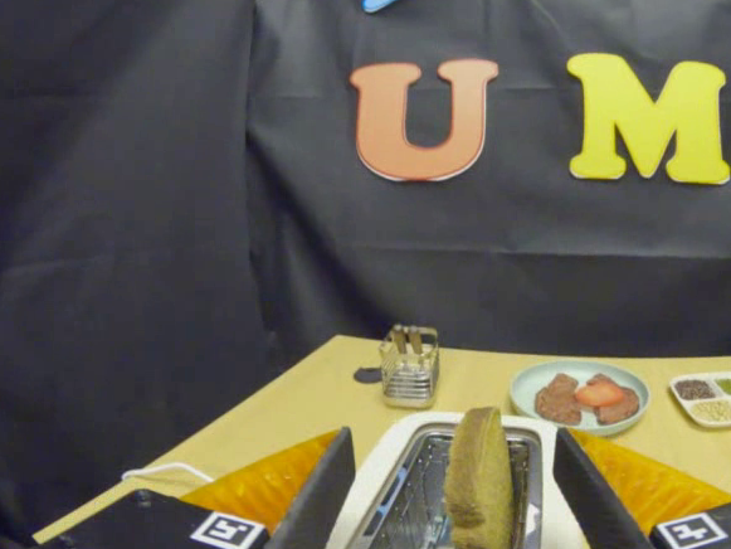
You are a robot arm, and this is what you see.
<question>Depth ordering question: the point at x=545, y=334 in front of the point at x=541, y=426 relative to the camera?
A. No B. Yes</question>
<answer>A</answer>
<question>Depth ordering question: the point at x=210, y=499 in front of the point at x=545, y=265 relative to the camera?
A. Yes B. No</question>
<answer>A</answer>
<question>Depth ordering question: the point at x=468, y=460 in front of the point at x=664, y=47 relative to the camera?
A. Yes B. No</question>
<answer>A</answer>
<question>how far between the point at x=664, y=47 and the point at x=210, y=499
A. 1001 mm B. 2079 mm C. 4319 mm D. 482 mm</question>
<answer>A</answer>
<question>please estimate depth for the point at x=628, y=183
A. 1185 mm B. 361 mm C. 654 mm D. 200 mm</question>
<answer>C</answer>
<question>I want to know how far the point at x=628, y=183 is from the point at x=468, y=460.
A. 746 mm B. 1469 mm C. 193 mm D. 379 mm</question>
<answer>A</answer>
